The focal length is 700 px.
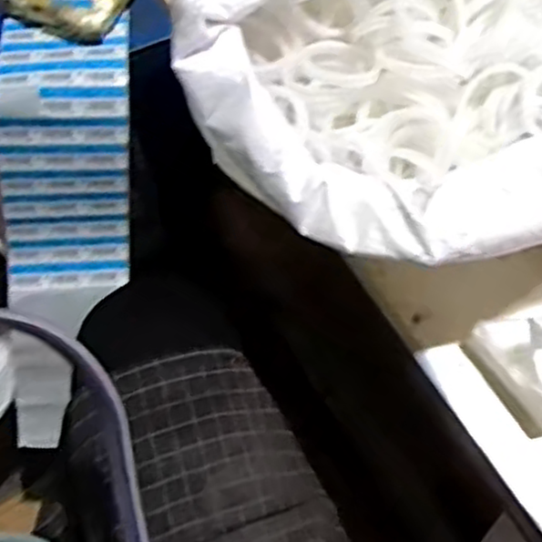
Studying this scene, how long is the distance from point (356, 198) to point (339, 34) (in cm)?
17.1

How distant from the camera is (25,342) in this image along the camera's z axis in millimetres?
759

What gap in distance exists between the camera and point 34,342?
763 millimetres

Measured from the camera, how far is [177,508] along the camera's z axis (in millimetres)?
500

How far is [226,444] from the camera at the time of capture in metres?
0.516

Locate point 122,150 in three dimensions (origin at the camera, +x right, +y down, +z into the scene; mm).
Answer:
(-138, -115, 665)

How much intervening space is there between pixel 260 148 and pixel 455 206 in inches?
5.24

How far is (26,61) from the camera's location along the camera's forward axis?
2.081 feet

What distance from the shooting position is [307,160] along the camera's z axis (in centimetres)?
46.3

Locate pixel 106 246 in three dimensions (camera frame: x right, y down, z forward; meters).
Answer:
(-0.161, -0.030, 0.725)

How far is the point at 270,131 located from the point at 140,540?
9.62 inches

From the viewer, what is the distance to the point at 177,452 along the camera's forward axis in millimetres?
512

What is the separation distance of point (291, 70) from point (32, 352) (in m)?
0.415

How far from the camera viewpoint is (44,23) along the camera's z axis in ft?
2.087

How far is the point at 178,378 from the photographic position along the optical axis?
529mm

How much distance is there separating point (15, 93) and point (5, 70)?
2.5cm

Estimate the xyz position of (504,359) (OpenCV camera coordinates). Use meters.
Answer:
(0.179, 0.065, 0.544)

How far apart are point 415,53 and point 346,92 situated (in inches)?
2.46
